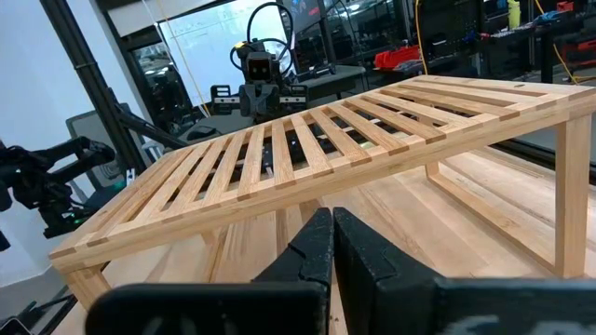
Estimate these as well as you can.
What's the range from the camera to point (21, 17)? No need to be exact.
=> 252 cm
Give the 3D distance separating point (144, 96) and point (188, 34). No need to be exact.
=> 91 cm
What distance separates point (426, 231) from the camera? No need to be exact.
=> 39 cm
Which is nearer to us in this shot, point (71, 95) or point (54, 194)?
=> point (54, 194)
Need depth of point (534, 20) from the camera. No need to be exact.
=> 256 cm
